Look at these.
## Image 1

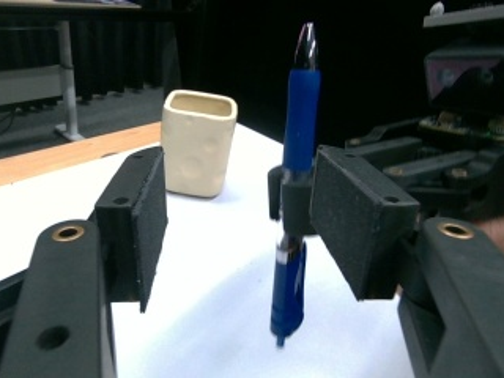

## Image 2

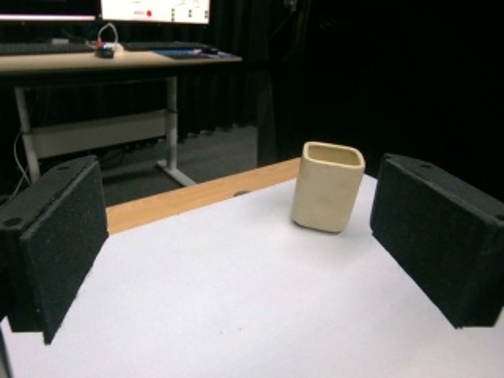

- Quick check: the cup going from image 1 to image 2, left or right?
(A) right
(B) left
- (A)
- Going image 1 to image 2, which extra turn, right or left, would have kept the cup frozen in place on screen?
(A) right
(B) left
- (A)
